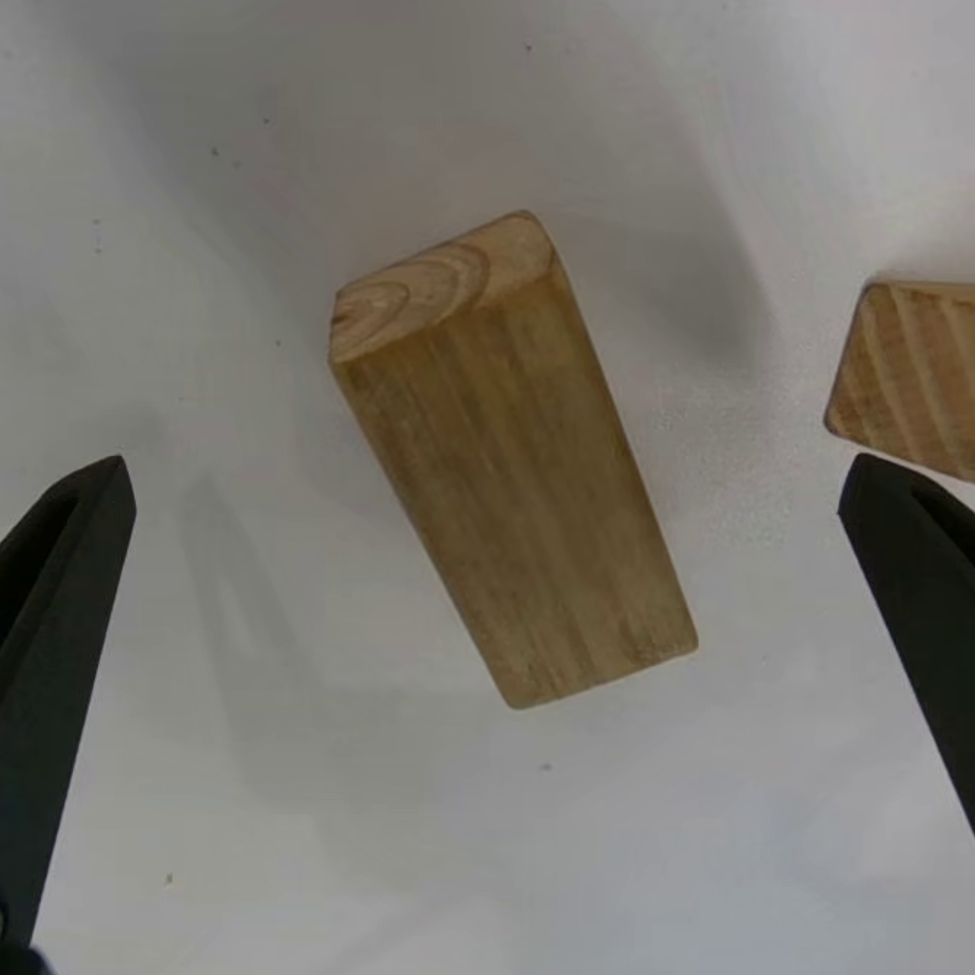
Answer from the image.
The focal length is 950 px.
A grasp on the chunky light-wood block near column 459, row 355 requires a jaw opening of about 28 millimetres.
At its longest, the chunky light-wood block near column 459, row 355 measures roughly 64 millimetres.
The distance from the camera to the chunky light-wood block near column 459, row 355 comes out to 108 millimetres.
